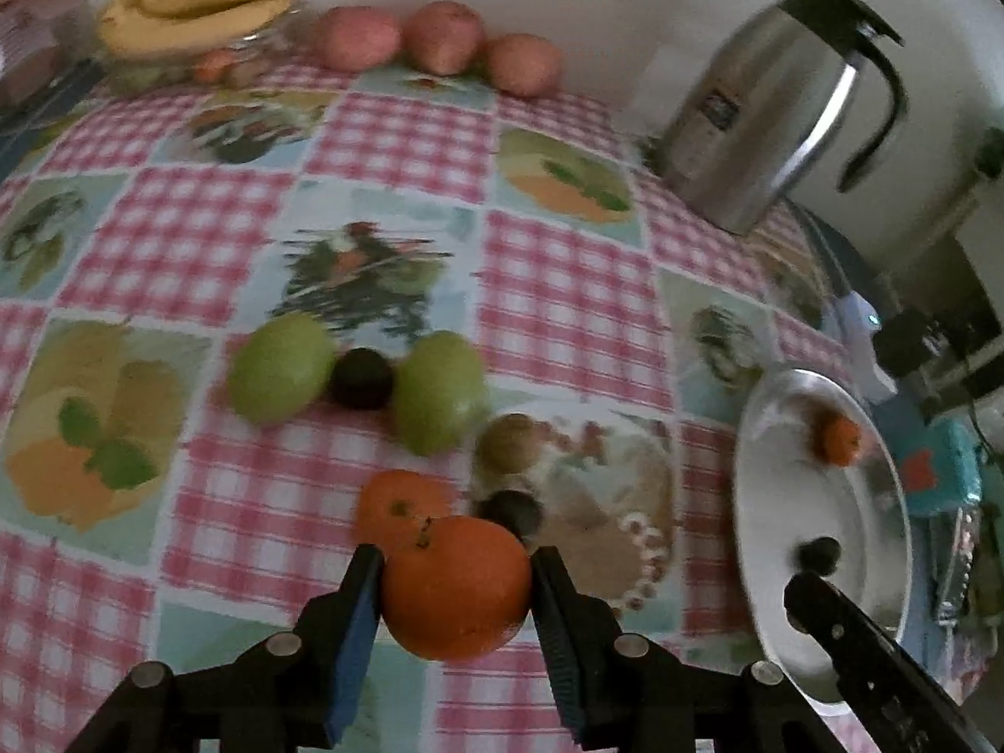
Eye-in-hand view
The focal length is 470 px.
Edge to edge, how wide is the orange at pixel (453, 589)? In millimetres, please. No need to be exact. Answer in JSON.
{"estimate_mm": 35}

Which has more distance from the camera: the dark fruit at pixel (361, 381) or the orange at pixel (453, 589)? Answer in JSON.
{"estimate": "dark fruit"}

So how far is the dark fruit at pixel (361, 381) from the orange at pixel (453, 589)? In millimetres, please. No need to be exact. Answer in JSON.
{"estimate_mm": 119}

